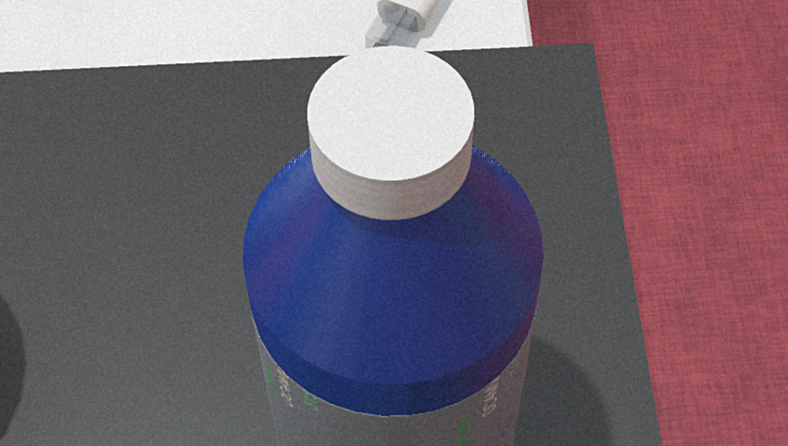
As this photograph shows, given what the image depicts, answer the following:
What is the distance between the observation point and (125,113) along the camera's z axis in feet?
1.445

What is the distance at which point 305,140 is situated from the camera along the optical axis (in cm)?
43.4

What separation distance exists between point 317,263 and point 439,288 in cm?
2.4

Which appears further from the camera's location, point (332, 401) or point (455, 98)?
point (332, 401)

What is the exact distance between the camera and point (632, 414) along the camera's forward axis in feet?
1.258

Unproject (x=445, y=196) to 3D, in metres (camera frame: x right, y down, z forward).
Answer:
(0.009, -0.005, 0.249)

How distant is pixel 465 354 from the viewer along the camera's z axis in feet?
0.886

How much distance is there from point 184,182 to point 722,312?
74.2 centimetres

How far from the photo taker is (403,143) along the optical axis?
0.242 m

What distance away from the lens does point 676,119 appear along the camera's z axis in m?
1.188

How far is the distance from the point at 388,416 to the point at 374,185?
0.064 metres

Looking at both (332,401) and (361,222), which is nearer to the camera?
(361,222)

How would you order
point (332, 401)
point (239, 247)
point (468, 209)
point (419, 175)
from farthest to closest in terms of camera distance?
1. point (239, 247)
2. point (332, 401)
3. point (468, 209)
4. point (419, 175)

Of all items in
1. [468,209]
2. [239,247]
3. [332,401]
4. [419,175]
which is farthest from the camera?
[239,247]

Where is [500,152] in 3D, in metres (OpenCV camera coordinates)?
(0.034, -0.022, 0.431)

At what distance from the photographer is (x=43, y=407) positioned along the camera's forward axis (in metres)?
0.386

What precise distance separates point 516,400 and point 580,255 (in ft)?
0.333

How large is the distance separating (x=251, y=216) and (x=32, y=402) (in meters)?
0.132

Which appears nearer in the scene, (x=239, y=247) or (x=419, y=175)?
(x=419, y=175)

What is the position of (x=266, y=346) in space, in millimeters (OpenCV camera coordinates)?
(-27, 26, 289)

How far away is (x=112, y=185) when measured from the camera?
1.397ft

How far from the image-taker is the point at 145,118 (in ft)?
1.441

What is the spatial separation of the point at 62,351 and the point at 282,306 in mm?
145
